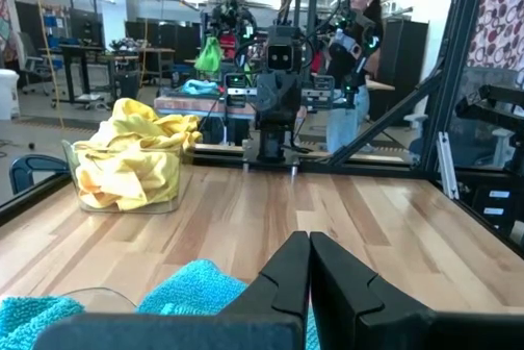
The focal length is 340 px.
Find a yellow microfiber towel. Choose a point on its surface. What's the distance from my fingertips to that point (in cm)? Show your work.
Where the fingertips would meet: pixel (312, 249), depth ≈ 11.0 cm
Yellow microfiber towel: pixel (127, 171), depth ≈ 48.9 cm
Ahead = object depth − fingertip depth = 48.9 − 11.0 = 37.9 cm
Right of the fingertips ≈ -23.4 cm
Down from the fingertips ≈ -4.7 cm
Distance = √(ahead² + right² + down²) = √(37.9² + (-23.4)² + (-4.7)²) = 44.8 cm
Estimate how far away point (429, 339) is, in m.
0.04
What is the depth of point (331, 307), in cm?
7.6
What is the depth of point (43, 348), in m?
0.04
